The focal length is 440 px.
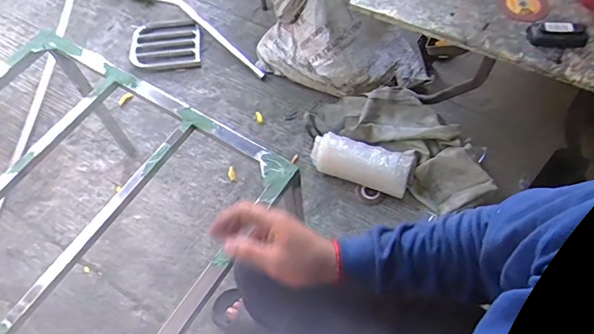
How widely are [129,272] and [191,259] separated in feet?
0.515

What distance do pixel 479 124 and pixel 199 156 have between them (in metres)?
0.866

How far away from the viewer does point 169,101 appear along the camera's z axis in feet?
2.663

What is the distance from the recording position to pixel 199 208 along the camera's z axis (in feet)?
4.071

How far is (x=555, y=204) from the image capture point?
0.360 metres

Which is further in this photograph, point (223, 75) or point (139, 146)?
point (223, 75)

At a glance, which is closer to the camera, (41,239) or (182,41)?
(41,239)

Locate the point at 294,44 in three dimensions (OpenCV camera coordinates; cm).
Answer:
(-0.7, -38.8, 140.4)

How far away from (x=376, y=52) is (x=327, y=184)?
471 millimetres

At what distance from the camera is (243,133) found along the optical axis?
4.532 ft

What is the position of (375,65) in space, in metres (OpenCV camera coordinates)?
(0.246, -0.317, 1.384)

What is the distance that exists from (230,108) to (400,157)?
57.8 centimetres

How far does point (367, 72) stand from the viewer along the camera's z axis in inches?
53.98

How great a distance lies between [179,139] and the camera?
0.785m

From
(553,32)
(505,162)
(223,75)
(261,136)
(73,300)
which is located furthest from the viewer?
(223,75)

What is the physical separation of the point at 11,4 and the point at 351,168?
151.7 centimetres

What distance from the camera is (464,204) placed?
3.745 feet

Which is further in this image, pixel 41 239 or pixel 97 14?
pixel 97 14

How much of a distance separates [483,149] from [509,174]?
0.330 feet

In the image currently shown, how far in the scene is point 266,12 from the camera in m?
1.623

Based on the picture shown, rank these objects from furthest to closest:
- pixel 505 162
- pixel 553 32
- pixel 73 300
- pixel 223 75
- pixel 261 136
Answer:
1. pixel 223 75
2. pixel 261 136
3. pixel 505 162
4. pixel 73 300
5. pixel 553 32

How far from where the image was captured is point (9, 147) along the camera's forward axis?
1.340m

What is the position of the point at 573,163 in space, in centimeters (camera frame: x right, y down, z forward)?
(71.6, -1.0, 114.4)
